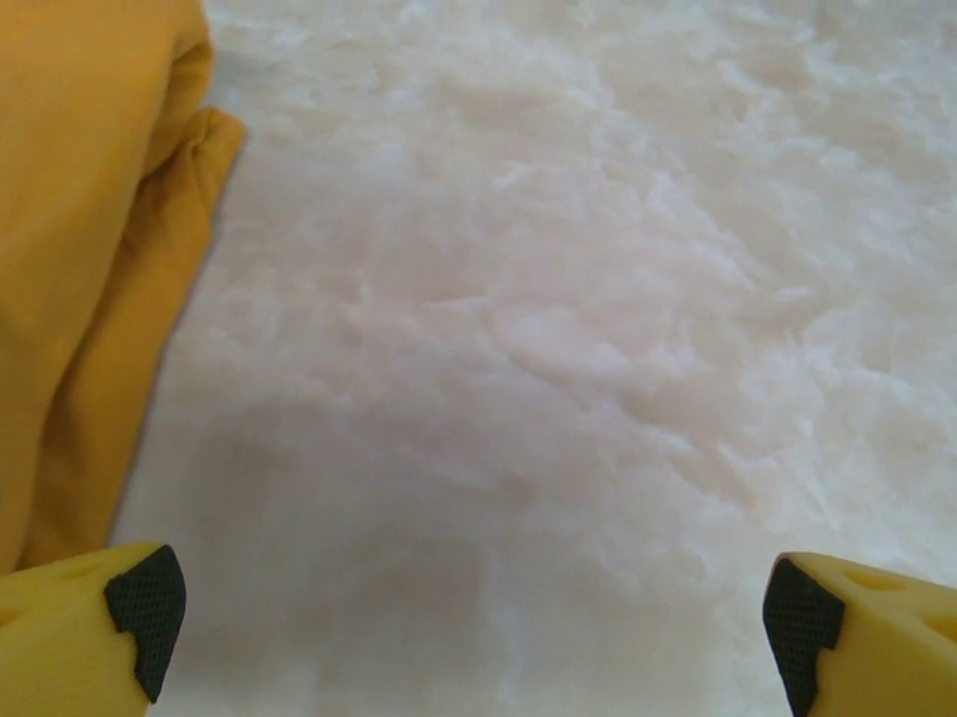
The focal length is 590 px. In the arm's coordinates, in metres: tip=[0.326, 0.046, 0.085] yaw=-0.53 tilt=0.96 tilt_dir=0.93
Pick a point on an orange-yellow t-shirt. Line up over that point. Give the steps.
Orange-yellow t-shirt: pixel (82, 224)
Where the gripper would land: (431, 620)
Error right in the image ≈ -0.094 m
Error up in the image ≈ 0.084 m
Image right, in the arm's axes = (cos(yaw), sin(yaw)) = (cos(-0.53), sin(-0.53)) = (0.863, -0.506)
Image up, in the arm's axes = (-sin(yaw), cos(yaw)) = (0.506, 0.863)
Move = error right × image right + error up × image up = -0.094 × (0.863, -0.506) + 0.084 × (0.506, 0.863) = (-0.039, 0.120) m
New position = tip + move = (0.326, 0.046) + (-0.039, 0.120) = (0.287, 0.166) m
Distance to move = √((-0.039)² + 0.120²) = 0.126 m
Lined up already (within 0.02 m)? 0.126 ≥ 0.02, so no
